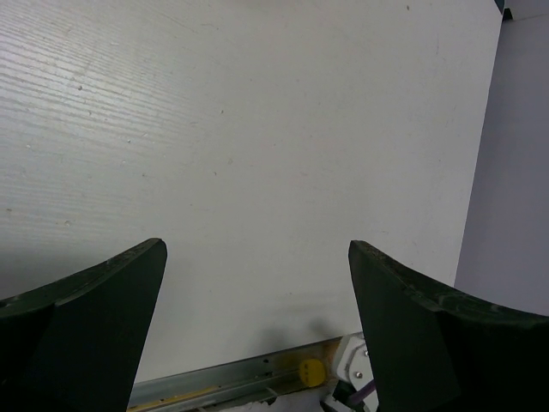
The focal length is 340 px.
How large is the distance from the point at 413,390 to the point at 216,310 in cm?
26.3

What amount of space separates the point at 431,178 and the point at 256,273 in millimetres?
406

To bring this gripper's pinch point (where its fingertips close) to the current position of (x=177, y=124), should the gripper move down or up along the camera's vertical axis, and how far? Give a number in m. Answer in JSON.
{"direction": "up", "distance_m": 0.086}

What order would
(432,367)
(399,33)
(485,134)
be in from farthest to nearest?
(485,134), (399,33), (432,367)

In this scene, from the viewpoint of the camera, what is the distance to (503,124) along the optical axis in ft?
2.503

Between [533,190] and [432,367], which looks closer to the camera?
[432,367]

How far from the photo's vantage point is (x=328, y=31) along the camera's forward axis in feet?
1.231

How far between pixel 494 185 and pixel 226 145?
0.718m

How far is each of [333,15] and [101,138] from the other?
29.1 cm

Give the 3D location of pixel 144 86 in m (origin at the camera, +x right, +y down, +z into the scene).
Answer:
(-0.094, -0.093, 0.254)

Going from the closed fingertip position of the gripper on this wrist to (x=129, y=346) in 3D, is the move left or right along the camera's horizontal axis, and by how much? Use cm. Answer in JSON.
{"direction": "left", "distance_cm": 4.2}

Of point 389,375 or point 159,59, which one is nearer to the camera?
point 389,375

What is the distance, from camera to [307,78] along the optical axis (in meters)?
0.364

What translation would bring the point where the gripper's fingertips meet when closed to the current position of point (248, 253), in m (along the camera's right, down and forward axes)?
(-0.015, 0.028, 0.193)

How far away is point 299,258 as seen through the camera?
1.296ft

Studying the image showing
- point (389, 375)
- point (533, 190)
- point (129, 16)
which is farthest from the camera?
point (533, 190)

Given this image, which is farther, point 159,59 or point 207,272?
point 207,272

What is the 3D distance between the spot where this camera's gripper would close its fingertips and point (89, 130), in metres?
0.163

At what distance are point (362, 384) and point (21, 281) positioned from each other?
0.275m

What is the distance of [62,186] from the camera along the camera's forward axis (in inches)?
8.97

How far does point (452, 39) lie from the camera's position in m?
0.584

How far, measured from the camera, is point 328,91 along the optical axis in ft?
1.278

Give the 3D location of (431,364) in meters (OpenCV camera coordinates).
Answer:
(0.037, 0.035, 0.074)

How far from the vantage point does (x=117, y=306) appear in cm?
10.6

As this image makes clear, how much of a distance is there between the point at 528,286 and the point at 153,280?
0.823 m

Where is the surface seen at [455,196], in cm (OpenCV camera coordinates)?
(38.1, -2.5, 68.0)

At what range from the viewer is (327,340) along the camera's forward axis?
1.490 feet
